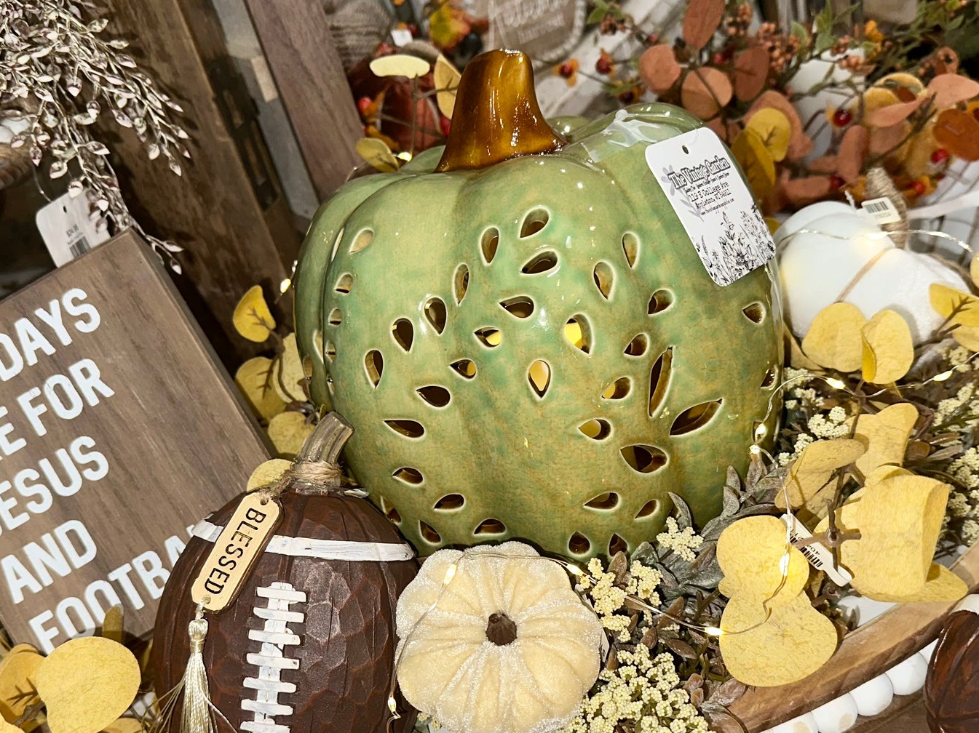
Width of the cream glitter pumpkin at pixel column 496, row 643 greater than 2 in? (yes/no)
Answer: yes
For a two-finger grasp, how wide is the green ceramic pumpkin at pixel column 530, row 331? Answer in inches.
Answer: 8.9 in or so.
